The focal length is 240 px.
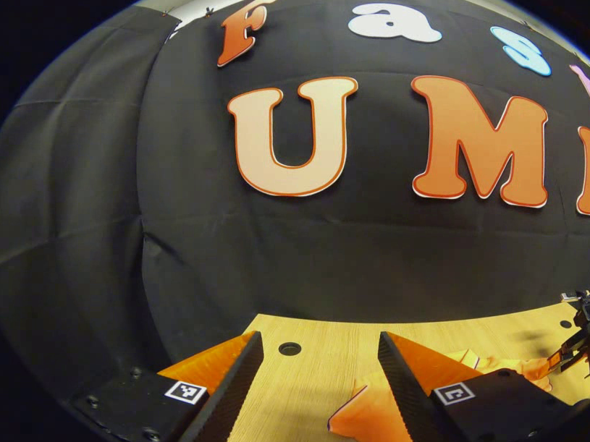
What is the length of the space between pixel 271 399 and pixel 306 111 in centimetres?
64.1

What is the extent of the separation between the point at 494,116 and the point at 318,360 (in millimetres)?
712

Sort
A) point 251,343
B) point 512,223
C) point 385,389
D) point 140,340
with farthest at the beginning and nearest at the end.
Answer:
point 140,340 > point 512,223 > point 385,389 > point 251,343

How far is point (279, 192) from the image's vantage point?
0.51 metres

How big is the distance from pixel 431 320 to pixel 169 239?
29.26 inches

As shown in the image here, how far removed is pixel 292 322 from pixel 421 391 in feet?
1.83

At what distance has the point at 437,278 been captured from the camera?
1.471 feet

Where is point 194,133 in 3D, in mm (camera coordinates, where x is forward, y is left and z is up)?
(515, 262, 255)

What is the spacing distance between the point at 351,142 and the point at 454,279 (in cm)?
42.9

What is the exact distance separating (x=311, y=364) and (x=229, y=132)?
0.62 metres

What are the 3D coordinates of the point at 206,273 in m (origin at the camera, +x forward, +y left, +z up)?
(0.576, 0.240, -0.153)

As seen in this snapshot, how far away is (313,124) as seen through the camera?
0.45m

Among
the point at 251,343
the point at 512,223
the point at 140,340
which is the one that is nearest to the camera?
the point at 251,343

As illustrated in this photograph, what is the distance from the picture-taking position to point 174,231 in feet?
1.82

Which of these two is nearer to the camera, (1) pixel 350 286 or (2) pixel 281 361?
(2) pixel 281 361

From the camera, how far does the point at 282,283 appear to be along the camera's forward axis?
56.1 cm

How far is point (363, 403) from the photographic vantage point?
10.09 inches

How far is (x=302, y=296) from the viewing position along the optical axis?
1.825ft

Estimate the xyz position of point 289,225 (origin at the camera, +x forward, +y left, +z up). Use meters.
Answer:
(0.518, 0.013, -0.011)

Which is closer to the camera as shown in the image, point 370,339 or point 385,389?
point 385,389

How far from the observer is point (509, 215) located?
0.36 meters

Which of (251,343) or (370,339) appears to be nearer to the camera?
(251,343)

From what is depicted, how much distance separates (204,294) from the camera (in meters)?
0.58
